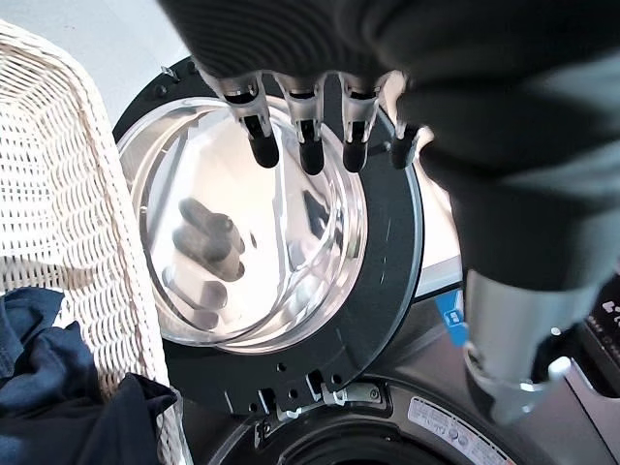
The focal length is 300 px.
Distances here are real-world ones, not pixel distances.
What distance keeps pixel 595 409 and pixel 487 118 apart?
32.1 cm

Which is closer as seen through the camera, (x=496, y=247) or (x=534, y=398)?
(x=496, y=247)

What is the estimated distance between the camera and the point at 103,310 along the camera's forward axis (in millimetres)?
266

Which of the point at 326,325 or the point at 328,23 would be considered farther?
the point at 326,325

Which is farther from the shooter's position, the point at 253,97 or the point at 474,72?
the point at 253,97

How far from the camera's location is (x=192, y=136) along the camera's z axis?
0.37 m

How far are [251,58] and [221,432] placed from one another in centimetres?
45.7

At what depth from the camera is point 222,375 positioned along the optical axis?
348mm

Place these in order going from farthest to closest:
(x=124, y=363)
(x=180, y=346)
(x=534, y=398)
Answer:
(x=180, y=346)
(x=124, y=363)
(x=534, y=398)

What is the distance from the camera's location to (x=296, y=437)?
1.214 ft

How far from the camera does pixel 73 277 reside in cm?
27.5

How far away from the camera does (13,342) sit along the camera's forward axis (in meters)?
0.21

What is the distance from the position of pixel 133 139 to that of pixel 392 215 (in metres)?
0.30

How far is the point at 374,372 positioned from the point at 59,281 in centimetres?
33.1

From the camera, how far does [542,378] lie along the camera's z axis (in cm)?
8.8

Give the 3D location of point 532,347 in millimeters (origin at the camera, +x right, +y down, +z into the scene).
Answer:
(58, 26, 81)

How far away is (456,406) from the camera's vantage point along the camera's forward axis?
1.016 ft

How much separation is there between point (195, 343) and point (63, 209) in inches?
7.29

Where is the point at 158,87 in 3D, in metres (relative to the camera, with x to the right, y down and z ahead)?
(-0.186, -0.191, 0.357)

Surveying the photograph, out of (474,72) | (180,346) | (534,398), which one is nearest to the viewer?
(474,72)

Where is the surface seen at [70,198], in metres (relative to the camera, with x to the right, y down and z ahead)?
(-0.226, -0.047, 0.278)

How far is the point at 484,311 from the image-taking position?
0.08m

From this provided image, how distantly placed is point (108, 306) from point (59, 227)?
0.09 meters
